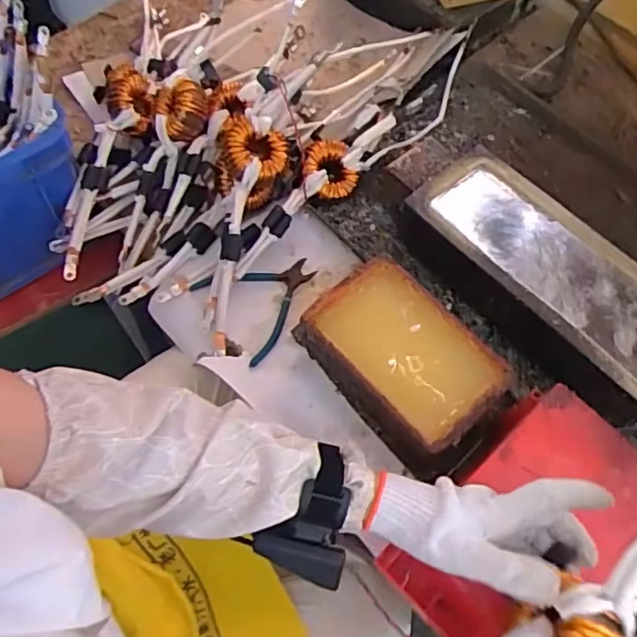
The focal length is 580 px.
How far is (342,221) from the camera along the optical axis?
768 millimetres

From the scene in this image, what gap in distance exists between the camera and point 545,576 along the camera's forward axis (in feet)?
1.188

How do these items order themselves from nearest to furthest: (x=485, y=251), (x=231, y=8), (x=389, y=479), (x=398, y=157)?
(x=389, y=479)
(x=485, y=251)
(x=398, y=157)
(x=231, y=8)

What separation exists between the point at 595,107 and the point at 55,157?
31.01 inches

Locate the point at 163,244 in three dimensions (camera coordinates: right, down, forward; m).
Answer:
(-0.194, -0.093, 0.727)

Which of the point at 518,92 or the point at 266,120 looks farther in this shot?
the point at 518,92

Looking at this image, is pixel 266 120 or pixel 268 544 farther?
pixel 266 120

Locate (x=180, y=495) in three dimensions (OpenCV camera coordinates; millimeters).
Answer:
(-91, 117, 385)

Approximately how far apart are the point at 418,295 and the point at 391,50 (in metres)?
0.459

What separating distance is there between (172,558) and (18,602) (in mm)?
385

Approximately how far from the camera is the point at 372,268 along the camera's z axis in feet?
2.150

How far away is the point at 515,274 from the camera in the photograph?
0.641 metres

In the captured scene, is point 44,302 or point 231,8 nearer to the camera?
point 44,302

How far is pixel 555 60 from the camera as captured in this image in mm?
957

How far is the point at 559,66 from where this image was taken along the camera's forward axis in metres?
0.954

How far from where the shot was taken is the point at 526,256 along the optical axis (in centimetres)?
64.9

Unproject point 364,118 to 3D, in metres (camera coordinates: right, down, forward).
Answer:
(0.066, -0.289, 0.839)

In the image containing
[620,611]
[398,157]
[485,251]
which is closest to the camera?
[620,611]

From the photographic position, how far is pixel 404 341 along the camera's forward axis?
2.014 feet

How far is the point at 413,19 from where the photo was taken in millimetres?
940

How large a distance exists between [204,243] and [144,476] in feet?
1.294

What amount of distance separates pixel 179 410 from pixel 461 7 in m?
0.827

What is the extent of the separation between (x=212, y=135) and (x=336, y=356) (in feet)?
1.153
